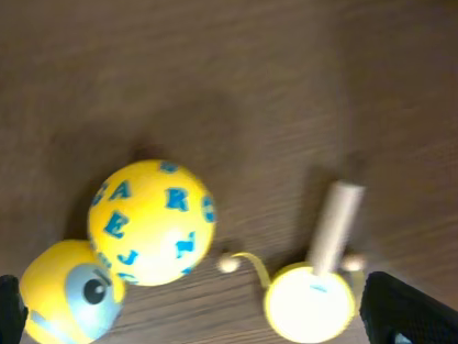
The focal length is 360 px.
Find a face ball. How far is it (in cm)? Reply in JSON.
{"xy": [71, 292], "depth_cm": 17.8}
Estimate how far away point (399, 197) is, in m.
0.216
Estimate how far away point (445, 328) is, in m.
0.065
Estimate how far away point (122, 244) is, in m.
0.164
